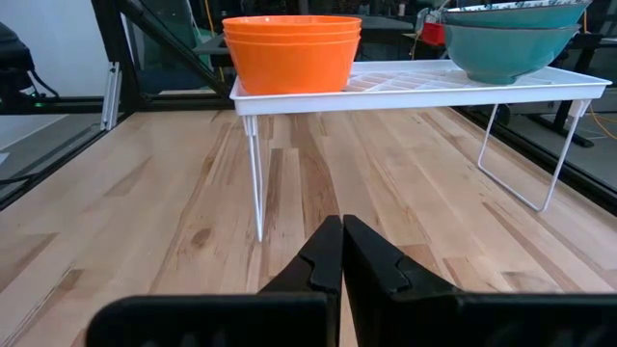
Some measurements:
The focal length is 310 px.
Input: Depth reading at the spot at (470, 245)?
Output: 32.3 centimetres
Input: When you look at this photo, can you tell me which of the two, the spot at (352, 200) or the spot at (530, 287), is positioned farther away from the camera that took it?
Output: the spot at (352, 200)
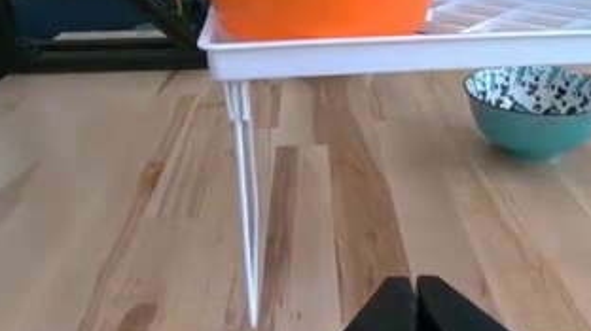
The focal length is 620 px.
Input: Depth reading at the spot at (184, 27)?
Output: 75.9 centimetres
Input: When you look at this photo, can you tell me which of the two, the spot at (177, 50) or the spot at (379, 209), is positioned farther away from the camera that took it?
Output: the spot at (177, 50)
